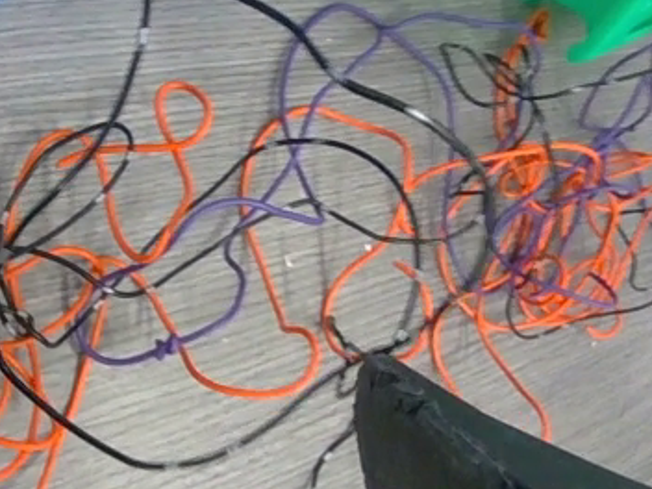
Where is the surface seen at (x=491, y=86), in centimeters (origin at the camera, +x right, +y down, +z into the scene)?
(6.0, -5.9, 31.5)

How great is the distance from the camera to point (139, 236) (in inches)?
8.56

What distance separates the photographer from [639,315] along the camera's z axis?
39.5 cm

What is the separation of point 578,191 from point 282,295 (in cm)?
15.9

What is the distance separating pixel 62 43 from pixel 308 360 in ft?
0.410

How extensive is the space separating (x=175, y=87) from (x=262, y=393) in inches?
3.92

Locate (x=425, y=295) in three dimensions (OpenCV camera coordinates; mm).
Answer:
(34, 18, 297)

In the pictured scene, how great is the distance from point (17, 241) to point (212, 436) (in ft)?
0.279

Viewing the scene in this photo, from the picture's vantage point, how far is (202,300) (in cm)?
23.2

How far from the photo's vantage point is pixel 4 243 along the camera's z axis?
0.615 feet

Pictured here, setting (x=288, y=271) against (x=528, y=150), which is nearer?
(x=288, y=271)

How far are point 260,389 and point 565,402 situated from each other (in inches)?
6.52

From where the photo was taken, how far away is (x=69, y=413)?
204mm

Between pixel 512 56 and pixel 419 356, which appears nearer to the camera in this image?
pixel 419 356

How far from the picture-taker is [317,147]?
26.0cm

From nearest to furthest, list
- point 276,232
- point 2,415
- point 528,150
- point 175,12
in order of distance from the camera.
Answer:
point 2,415 → point 175,12 → point 276,232 → point 528,150

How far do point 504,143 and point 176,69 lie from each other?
5.75 inches

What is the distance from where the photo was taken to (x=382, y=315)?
0.928ft

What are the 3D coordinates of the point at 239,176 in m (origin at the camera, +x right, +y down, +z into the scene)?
(-0.026, -0.020, 0.239)

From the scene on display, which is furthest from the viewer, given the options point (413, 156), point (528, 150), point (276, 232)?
point (528, 150)

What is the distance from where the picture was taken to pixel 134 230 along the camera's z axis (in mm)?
216

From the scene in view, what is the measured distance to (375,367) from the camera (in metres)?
0.136

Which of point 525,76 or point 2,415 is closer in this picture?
point 2,415
